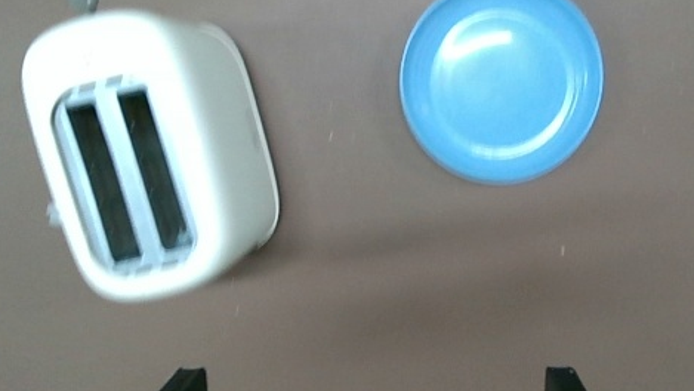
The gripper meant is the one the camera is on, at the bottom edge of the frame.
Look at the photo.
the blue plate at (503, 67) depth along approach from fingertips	41.9 cm
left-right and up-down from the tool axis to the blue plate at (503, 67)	9.8 cm to the right and 12.2 cm up
